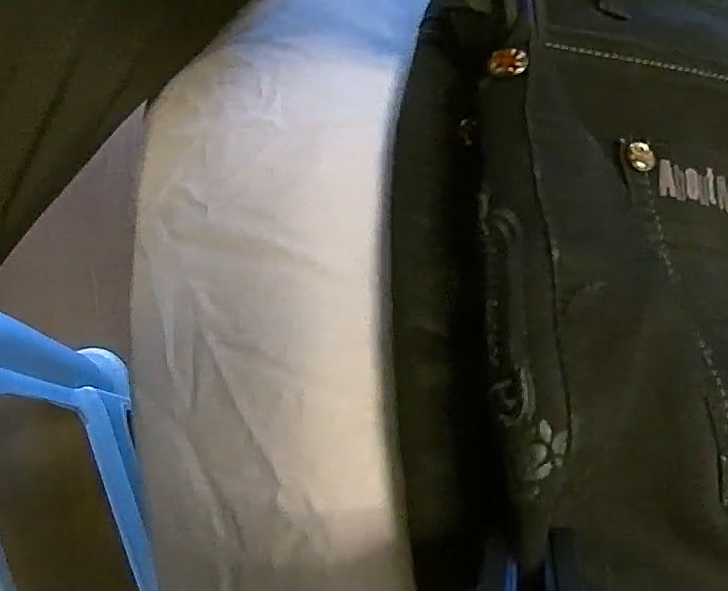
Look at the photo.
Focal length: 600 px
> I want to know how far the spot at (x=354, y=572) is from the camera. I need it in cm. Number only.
12.3
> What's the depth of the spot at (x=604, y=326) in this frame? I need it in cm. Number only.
12.0
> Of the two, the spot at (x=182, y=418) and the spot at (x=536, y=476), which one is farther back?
spot at (x=182, y=418)
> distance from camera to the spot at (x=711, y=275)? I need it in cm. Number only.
15.0
